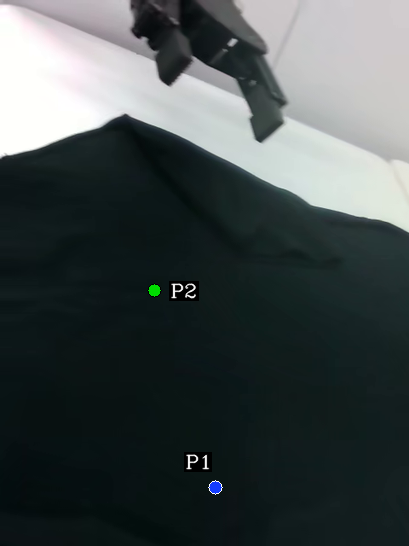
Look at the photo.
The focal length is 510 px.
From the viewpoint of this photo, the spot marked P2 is 36.5cm away.
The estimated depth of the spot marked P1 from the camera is 26.7cm.
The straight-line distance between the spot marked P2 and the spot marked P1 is 14.5cm.
